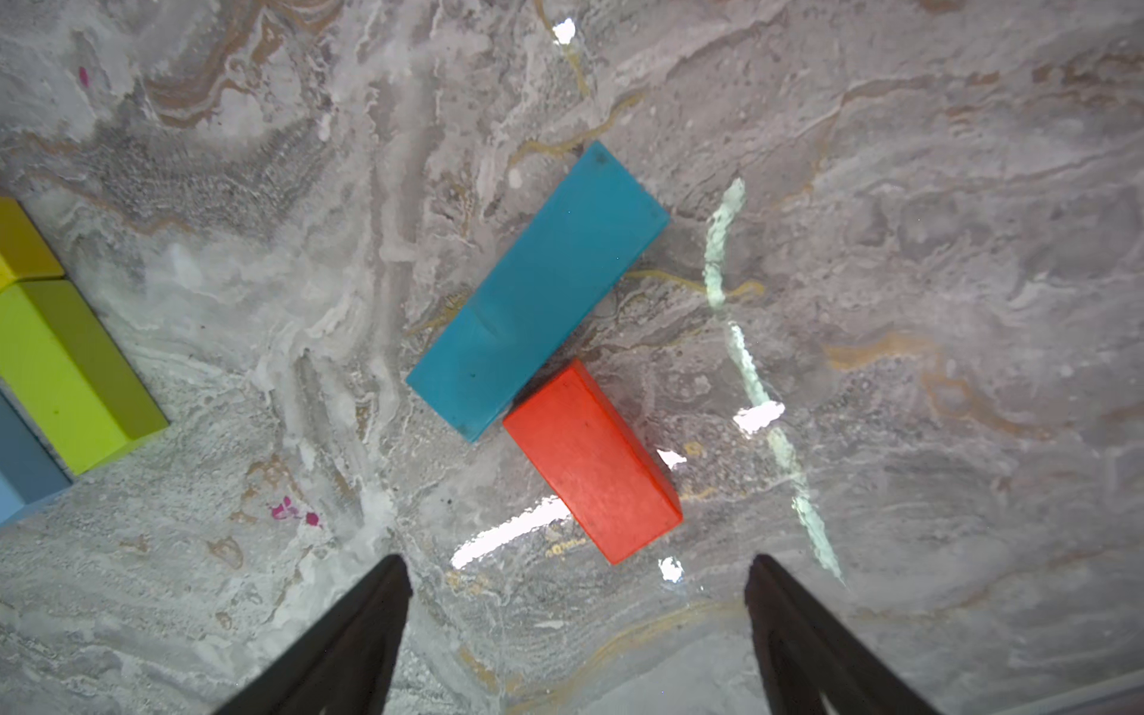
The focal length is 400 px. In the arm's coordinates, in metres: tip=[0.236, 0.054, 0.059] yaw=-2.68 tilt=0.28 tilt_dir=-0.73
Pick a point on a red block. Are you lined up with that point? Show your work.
Red block: pixel (590, 460)
Going straight down, the gripper lands at: (586, 494)
Error right in the image ≈ 0.000 m
Error up in the image ≈ 0.012 m
Image right, in the arm's axes = (cos(yaw), sin(yaw)) = (cos(-2.68), sin(-2.68)) = (-0.895, -0.445)
Image up, in the arm's axes = (-sin(yaw), cos(yaw)) = (0.445, -0.895)
Move = error right * image right + error up * image up = 0.000 * (-0.895, -0.445) + 0.012 * (0.445, -0.895) = (0.005, -0.011) m
Target = tip + move = (0.236, 0.054) + (0.005, -0.011) = (0.241, 0.043) m
Distance to move = sqrt(0.005^2 + (-0.011)^2) = 0.012 m
Lined up (within 0.02 m)? 0.012 < 0.02, so yes
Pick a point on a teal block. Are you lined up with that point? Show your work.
Teal block: pixel (539, 291)
Going straight down, the gripper lands at: (586, 494)
Error right in the image ≈ -0.015 m
Error up in the image ≈ 0.061 m
Image right, in the arm's axes = (cos(yaw), sin(yaw)) = (cos(-2.68), sin(-2.68)) = (-0.895, -0.445)
Image up, in the arm's axes = (-sin(yaw), cos(yaw)) = (0.445, -0.895)
Move = error right * image right + error up * image up = -0.015 * (-0.895, -0.445) + 0.061 * (0.445, -0.895) = (0.041, -0.048) m
Target = tip + move = (0.236, 0.054) + (0.041, -0.048) = (0.277, 0.006) m
Distance to move = sqrt(0.041^2 + (-0.048)^2) = 0.063 m
Lined up (within 0.02 m)? 0.063 >= 0.02, so no
